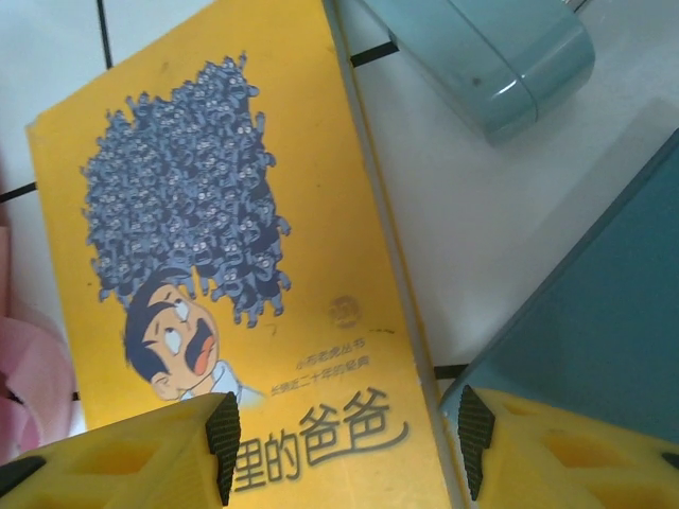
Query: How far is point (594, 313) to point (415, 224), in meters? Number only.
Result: 0.052
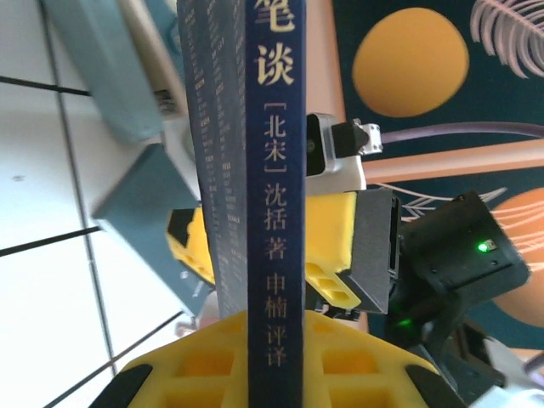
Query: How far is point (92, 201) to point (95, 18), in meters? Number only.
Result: 0.124
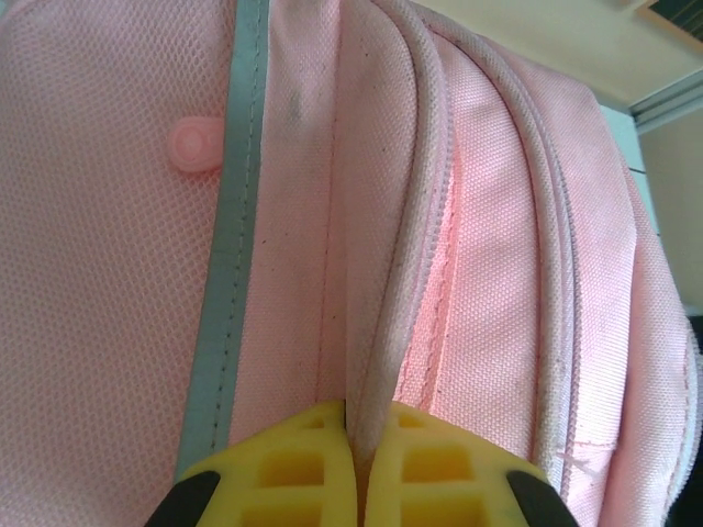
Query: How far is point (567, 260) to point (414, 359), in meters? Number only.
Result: 0.053
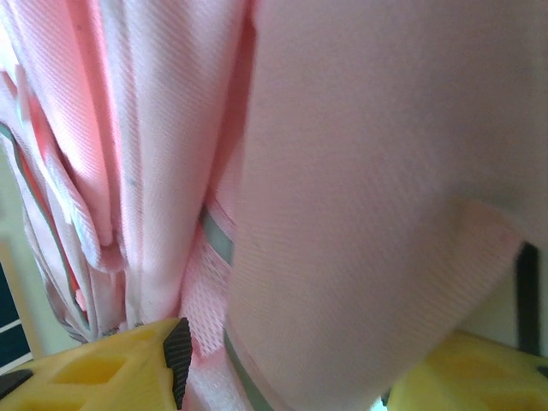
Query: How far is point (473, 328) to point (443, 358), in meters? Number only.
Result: 0.012
